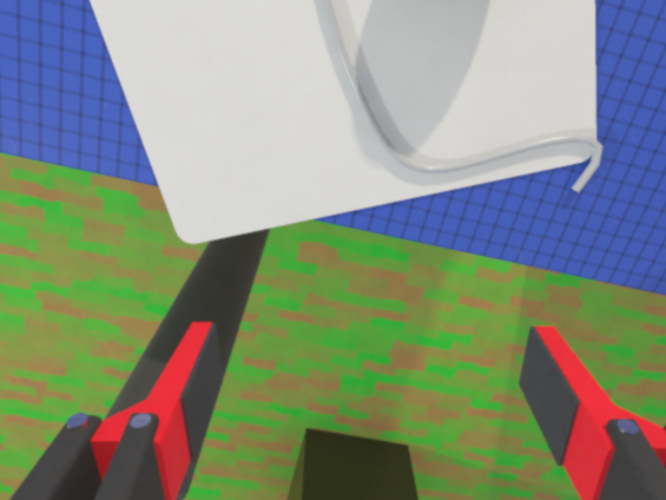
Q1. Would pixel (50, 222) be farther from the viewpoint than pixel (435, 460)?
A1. no

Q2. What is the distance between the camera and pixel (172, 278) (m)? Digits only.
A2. 1.3

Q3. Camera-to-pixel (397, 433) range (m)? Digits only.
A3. 1.5

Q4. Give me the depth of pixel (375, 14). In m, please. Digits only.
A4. 0.3

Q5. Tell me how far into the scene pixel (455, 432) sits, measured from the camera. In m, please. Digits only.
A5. 1.5

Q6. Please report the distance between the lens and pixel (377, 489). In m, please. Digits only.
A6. 1.4

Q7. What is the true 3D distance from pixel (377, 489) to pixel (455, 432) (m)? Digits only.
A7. 0.3

